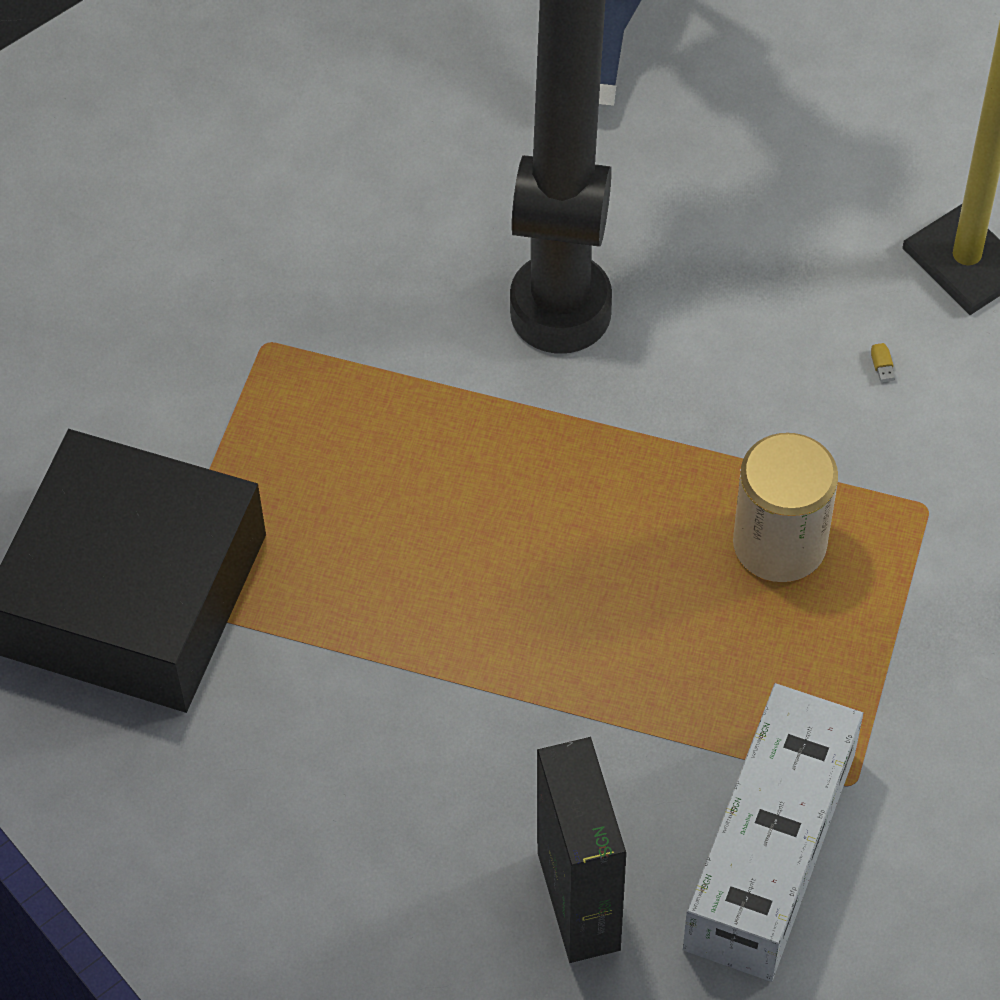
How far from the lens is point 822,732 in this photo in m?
2.121

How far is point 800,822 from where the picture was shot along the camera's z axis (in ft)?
6.835

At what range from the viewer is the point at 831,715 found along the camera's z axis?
2128 millimetres

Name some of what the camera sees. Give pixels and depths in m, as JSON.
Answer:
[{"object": "plug", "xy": [882, 362], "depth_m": 2.365}, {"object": "can", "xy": [784, 507], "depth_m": 2.177}]

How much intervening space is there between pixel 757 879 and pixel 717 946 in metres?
0.060

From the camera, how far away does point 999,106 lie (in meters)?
2.232

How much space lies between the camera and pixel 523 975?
2.102 meters

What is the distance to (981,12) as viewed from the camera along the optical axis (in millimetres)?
2571

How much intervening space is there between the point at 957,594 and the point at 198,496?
23.46 inches

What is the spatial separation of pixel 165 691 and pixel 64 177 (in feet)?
1.733

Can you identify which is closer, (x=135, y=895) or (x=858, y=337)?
(x=135, y=895)

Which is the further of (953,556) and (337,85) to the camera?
(337,85)

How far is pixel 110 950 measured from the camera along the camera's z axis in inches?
83.34

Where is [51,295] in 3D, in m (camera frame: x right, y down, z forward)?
(-0.376, -0.171, 2.424)

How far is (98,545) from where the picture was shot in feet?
7.227

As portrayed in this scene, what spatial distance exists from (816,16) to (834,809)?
0.779 metres

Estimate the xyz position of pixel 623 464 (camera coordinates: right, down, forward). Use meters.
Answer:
(0.099, -0.029, 2.328)

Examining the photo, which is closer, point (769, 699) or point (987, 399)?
point (769, 699)
